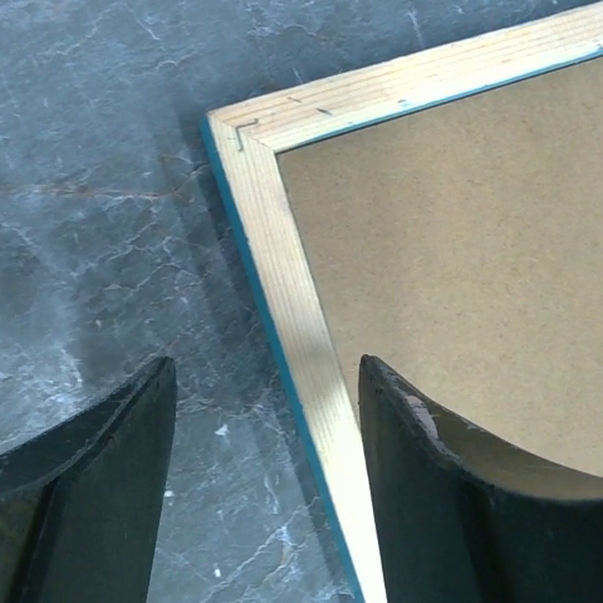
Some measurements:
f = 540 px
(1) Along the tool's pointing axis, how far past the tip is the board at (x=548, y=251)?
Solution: 4.6cm
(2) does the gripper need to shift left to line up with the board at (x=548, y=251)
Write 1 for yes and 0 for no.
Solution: 0
